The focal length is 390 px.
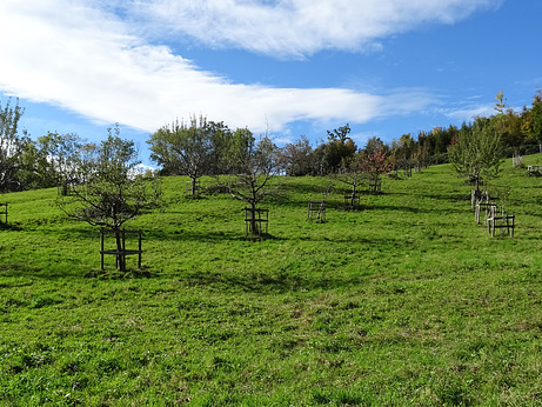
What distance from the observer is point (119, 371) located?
9240mm

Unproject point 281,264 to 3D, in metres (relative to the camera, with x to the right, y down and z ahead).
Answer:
(0.59, 3.22, 20.77)

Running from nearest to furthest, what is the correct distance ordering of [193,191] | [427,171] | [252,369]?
[252,369], [193,191], [427,171]

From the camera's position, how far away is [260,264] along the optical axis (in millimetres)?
21007

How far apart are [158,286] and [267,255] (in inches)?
283

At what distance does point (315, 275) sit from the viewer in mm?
18700

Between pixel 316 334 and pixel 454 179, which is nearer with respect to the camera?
pixel 316 334

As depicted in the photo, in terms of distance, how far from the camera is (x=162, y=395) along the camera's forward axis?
794 centimetres

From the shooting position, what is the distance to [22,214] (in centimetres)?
3954

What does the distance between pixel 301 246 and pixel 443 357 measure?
15.9m

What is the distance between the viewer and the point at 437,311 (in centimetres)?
1239

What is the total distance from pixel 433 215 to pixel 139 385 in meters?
31.2

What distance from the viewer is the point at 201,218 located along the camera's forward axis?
117 ft

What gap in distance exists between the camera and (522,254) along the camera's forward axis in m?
20.1

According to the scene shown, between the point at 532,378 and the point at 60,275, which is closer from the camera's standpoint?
the point at 532,378

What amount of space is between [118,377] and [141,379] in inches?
24.5

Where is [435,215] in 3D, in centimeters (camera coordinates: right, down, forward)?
(1480, 111, 3430)

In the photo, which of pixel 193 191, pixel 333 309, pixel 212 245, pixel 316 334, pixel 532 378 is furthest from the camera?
pixel 193 191

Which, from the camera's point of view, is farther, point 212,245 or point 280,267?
point 212,245

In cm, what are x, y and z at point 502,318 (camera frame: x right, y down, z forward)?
(689, 341, 1125)

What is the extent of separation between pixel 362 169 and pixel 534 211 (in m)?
22.3

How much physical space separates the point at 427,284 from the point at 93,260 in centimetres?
1798

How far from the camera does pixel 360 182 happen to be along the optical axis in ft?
157
